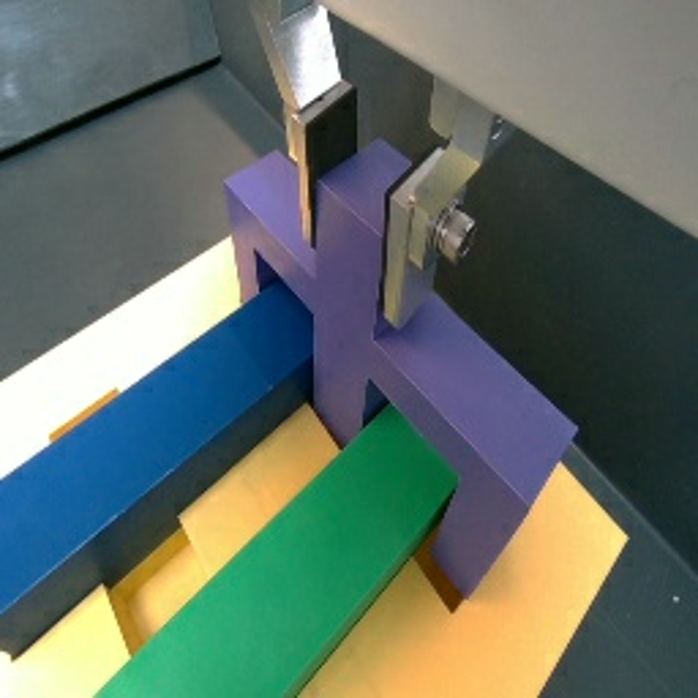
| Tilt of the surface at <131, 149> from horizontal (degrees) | 0 |
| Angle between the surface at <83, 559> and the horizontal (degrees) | 90 |
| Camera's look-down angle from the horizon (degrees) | 54 |
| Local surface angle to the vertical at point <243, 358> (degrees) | 89 |
